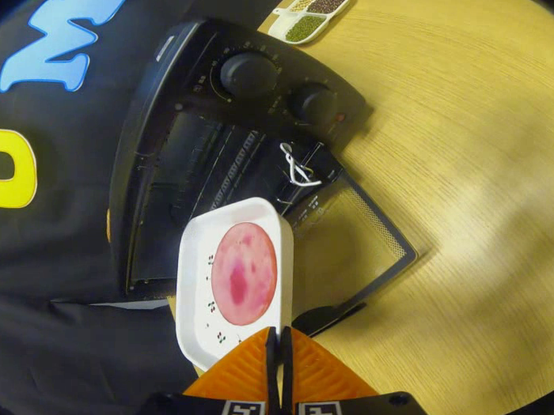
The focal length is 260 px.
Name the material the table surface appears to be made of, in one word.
wood
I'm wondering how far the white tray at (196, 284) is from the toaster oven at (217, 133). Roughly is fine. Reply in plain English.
Measured in 3D, the distance from the toaster oven at (217, 133) to the white tray at (196, 284) is 24 cm.
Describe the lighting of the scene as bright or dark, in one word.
bright
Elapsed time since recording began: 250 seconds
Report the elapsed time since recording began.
250 seconds
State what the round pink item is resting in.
a white tray
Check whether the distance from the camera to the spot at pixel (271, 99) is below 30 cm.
Yes.
